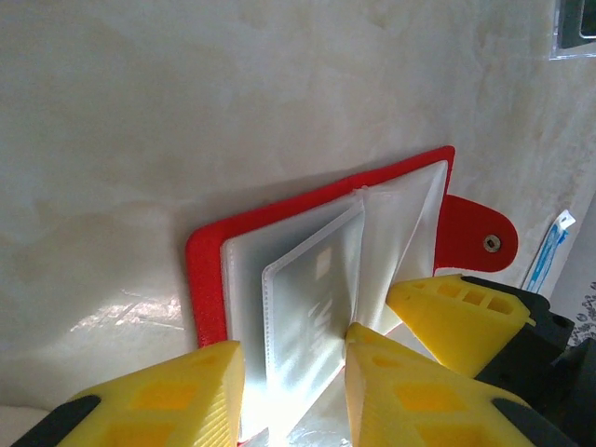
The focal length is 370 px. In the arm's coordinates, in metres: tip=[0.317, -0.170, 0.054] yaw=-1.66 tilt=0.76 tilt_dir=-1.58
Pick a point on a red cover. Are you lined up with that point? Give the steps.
Red cover: at (467, 223)
Spot straight below the gripper: (224, 306)
Error right in the picture ~ 0.151 m
Error up in the picture ~ -0.010 m (measured parallel to the ground, though from here the point appears above the landing spot)
Picture right, in the arm's axes = (cos(yaw), sin(yaw)) = (cos(-1.66), sin(-1.66)) = (-0.089, -0.996)
Picture up, in the arm's axes = (-sin(yaw), cos(yaw)) = (0.996, -0.089)
Move = error right * picture right + error up * picture up = 0.151 * (-0.089, -0.996) + (-0.010) * (0.996, -0.089) = (-0.023, -0.150) m
Goal = tip + move = (0.317, -0.170) + (-0.023, -0.150) = (0.294, -0.320) m
Length of the move = sqrt((-0.023)**2 + (-0.150)**2) = 0.152 m
Lined up (within 0.02 m)? 0.152 >= 0.02, so no
